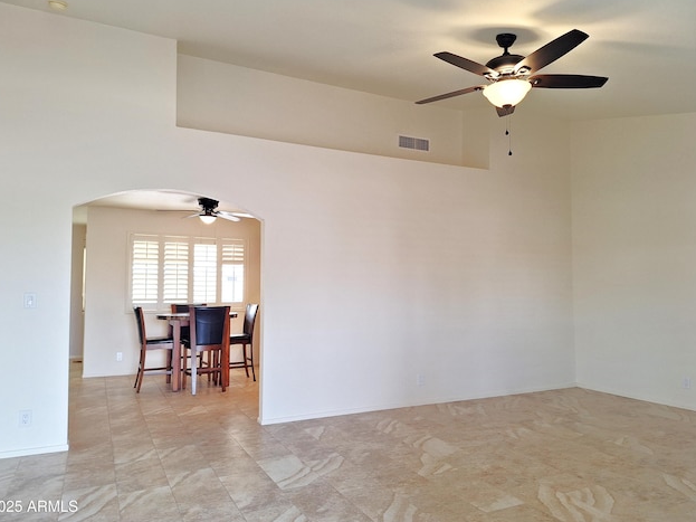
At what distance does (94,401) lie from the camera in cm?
542

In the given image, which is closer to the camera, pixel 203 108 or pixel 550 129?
pixel 203 108

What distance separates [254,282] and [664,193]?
5.76 m

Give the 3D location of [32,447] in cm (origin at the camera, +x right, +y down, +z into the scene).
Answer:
(-236, 140, 368)

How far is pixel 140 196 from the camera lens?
6.13 metres

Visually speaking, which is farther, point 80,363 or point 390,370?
point 80,363

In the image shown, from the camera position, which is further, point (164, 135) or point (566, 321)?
point (566, 321)

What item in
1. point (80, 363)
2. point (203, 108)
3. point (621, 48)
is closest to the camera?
point (621, 48)

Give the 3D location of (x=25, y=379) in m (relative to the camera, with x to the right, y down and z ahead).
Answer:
(-2.43, 0.89, 3.71)

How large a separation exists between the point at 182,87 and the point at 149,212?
10.1ft

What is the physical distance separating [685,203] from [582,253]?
129cm

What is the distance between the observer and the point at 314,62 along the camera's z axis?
4747 millimetres

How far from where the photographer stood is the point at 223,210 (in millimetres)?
7293

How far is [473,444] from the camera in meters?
4.08

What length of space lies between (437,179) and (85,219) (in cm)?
591

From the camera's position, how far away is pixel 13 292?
3.72 m

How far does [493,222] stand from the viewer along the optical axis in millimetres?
5984

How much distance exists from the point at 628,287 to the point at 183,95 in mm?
5419

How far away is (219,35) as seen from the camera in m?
4.23

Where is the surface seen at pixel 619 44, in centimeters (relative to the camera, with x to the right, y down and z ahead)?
(211, -169, 387)

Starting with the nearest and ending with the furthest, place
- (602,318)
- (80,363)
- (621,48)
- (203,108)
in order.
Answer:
(621,48), (203,108), (602,318), (80,363)

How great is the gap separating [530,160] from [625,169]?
108cm

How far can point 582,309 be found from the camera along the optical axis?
6.37 metres
